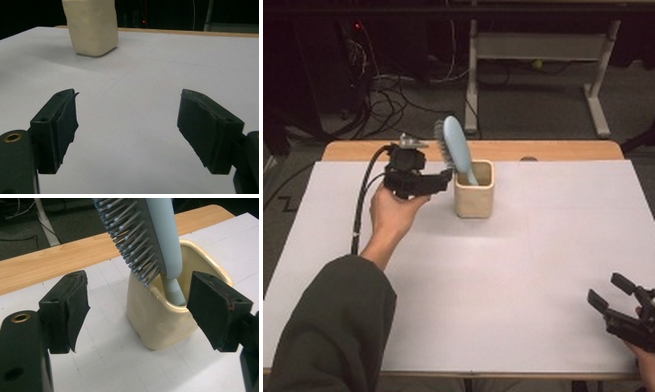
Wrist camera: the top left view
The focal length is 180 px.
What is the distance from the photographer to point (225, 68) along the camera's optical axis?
0.283m

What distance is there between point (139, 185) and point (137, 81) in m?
0.160

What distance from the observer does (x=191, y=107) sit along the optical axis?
3.62 inches

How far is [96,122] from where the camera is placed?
204 millimetres

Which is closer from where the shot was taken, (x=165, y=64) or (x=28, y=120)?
(x=28, y=120)

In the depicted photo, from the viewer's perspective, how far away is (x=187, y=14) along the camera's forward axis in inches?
63.66

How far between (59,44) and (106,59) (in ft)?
0.609

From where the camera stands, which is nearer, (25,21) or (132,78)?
(132,78)

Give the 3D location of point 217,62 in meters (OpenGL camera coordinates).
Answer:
(0.138, 0.054, -0.301)

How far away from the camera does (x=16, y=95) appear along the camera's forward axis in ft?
0.868

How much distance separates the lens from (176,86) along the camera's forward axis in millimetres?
253

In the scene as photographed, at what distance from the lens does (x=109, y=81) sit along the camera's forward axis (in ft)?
0.910

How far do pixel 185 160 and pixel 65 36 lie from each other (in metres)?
0.486

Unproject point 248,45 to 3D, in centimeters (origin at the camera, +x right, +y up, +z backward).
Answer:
(21.4, 9.4, -34.7)

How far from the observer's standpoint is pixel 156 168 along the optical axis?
0.155m

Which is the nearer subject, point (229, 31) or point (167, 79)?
point (167, 79)

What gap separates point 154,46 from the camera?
38.3 centimetres

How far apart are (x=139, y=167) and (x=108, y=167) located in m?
0.027

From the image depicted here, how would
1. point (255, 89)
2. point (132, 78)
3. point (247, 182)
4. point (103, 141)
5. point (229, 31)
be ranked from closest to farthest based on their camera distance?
point (247, 182) < point (103, 141) < point (255, 89) < point (132, 78) < point (229, 31)

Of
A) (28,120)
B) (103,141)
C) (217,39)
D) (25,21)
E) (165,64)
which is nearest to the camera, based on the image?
(103,141)

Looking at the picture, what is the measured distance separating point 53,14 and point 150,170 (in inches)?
58.05

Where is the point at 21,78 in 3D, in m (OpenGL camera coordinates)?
(-0.195, 0.033, -0.309)

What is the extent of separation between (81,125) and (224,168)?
0.154 metres
